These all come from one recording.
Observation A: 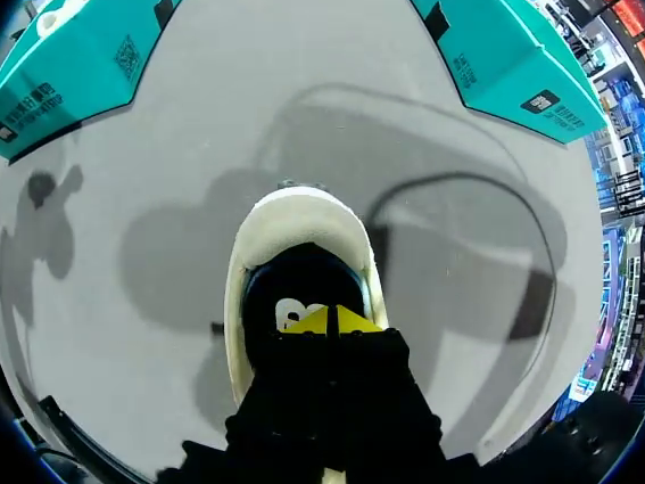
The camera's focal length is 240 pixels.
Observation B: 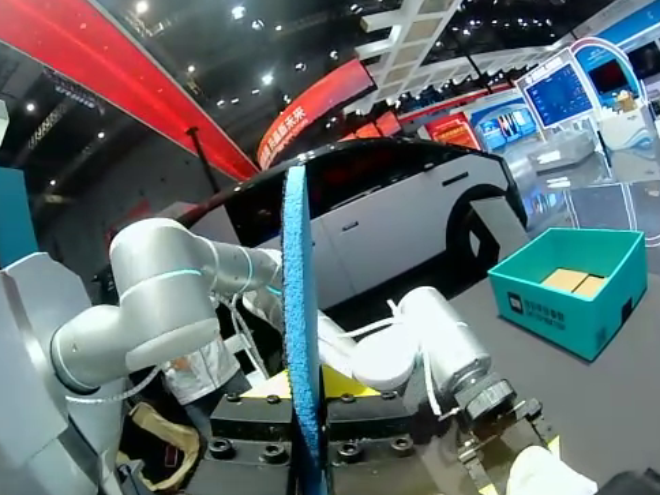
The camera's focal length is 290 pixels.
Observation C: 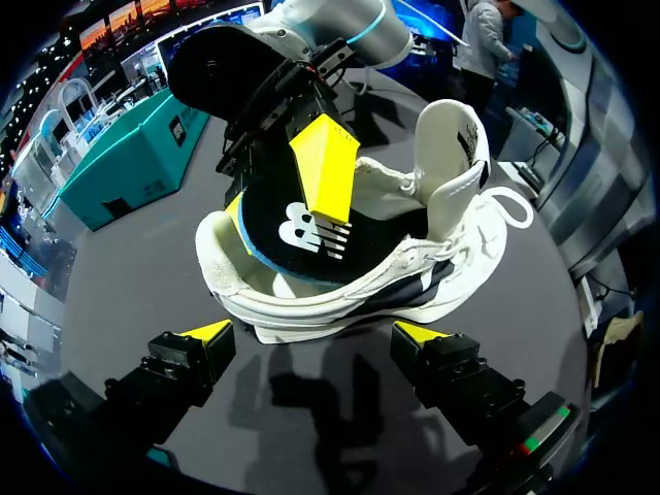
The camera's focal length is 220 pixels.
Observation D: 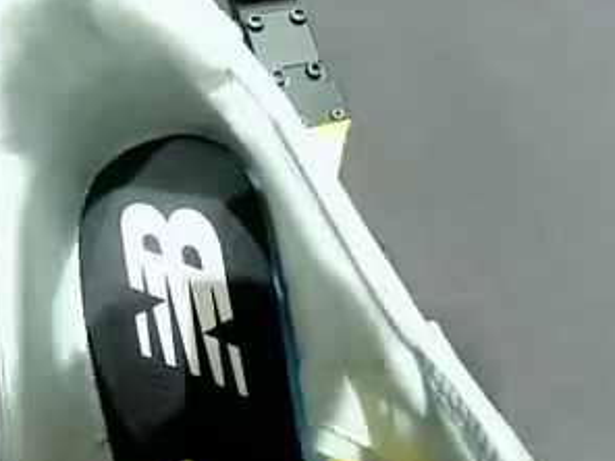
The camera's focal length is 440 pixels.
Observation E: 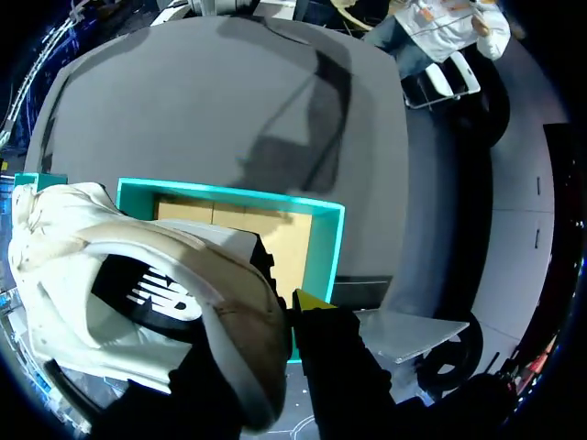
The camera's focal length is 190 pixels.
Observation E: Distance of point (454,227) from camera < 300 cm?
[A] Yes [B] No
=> A
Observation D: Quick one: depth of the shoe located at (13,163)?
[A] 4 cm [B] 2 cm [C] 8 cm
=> C
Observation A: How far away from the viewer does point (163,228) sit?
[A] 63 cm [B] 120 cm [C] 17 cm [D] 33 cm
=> C
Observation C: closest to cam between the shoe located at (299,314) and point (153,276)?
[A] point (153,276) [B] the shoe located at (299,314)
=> B
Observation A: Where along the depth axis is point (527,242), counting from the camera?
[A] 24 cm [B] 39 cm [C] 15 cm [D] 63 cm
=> A
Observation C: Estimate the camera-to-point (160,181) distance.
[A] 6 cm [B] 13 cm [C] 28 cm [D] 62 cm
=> C
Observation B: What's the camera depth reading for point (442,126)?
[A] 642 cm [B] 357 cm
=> A
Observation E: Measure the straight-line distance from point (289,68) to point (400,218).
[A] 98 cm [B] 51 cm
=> B
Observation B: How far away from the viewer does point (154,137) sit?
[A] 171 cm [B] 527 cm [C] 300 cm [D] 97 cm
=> B
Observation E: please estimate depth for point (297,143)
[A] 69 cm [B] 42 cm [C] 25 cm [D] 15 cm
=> B
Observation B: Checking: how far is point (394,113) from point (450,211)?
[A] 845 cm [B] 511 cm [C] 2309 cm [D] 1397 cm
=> B
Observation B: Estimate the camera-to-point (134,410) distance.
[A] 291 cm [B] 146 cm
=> B
